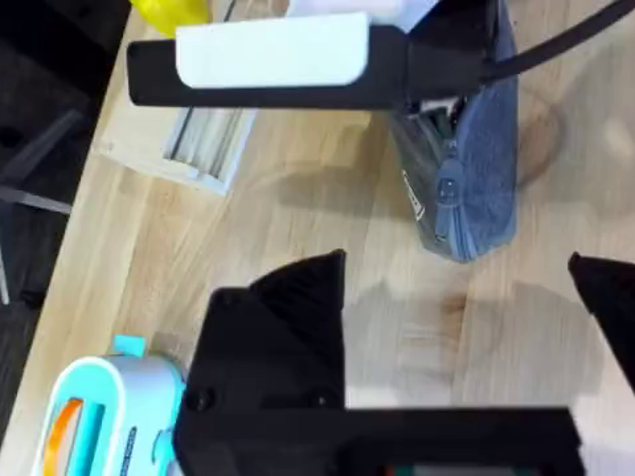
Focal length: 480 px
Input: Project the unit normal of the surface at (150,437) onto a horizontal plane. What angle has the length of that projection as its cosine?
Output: 6 degrees.
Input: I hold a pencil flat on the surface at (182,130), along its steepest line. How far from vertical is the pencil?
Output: 26 degrees.
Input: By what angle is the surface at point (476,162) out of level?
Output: 55 degrees.
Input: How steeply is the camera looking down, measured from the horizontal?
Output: 69 degrees.
